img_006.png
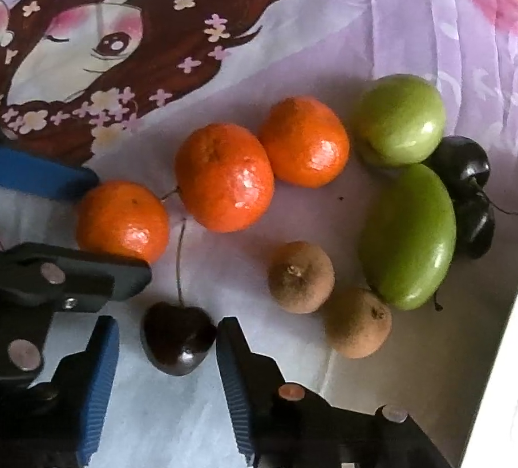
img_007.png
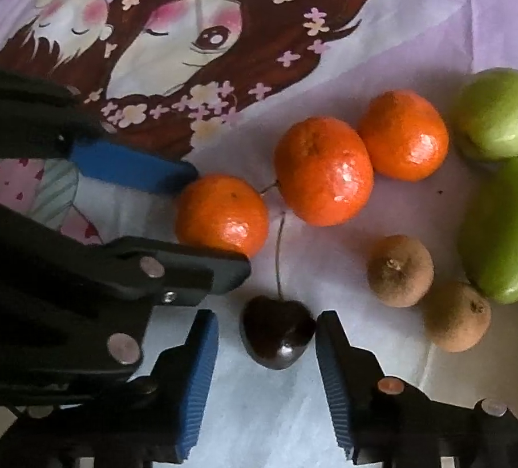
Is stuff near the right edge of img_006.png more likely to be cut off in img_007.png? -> yes
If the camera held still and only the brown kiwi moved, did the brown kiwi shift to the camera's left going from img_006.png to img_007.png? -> no
